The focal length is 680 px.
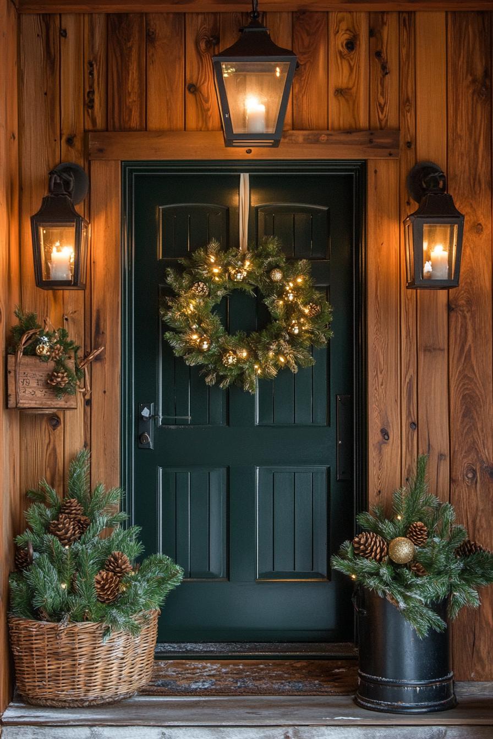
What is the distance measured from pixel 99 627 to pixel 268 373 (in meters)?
1.15

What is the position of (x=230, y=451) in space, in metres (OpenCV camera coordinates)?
(-0.07, 0.36, 2.98)

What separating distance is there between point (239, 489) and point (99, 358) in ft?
2.72

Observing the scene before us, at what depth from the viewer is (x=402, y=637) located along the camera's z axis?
2.41 meters

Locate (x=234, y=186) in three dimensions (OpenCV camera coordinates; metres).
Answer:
(-0.05, -0.81, 2.99)

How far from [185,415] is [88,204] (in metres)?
0.99

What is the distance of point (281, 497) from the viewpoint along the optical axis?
2.98m

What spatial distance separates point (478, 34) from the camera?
287 centimetres

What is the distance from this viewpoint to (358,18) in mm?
2871

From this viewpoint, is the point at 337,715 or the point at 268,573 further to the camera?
the point at 268,573

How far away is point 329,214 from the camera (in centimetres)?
301

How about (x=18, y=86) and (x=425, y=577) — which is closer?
(x=425, y=577)

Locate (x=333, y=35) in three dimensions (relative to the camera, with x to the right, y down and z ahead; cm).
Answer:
(37, -142, 288)

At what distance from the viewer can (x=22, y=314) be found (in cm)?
271

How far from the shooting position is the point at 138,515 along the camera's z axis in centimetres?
298

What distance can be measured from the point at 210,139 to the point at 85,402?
4.04 ft

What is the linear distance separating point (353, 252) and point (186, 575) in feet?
5.25

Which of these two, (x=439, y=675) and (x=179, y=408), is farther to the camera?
(x=179, y=408)

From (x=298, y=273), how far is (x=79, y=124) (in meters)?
1.13

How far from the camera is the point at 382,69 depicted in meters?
2.88

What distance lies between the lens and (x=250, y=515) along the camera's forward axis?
297 centimetres
